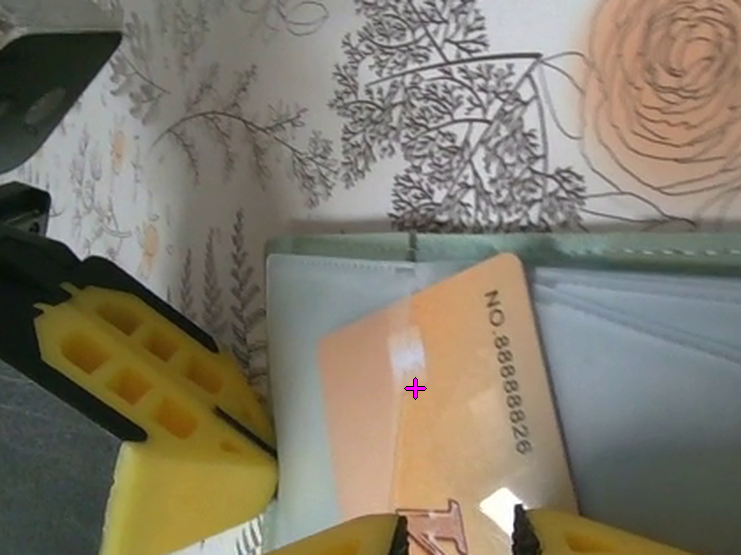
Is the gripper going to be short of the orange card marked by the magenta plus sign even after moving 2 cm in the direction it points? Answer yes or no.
yes
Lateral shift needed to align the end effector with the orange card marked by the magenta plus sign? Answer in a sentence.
The left-right offset of the orange card marked by the magenta plus sign with respect to the end effector is 0.8 cm left.
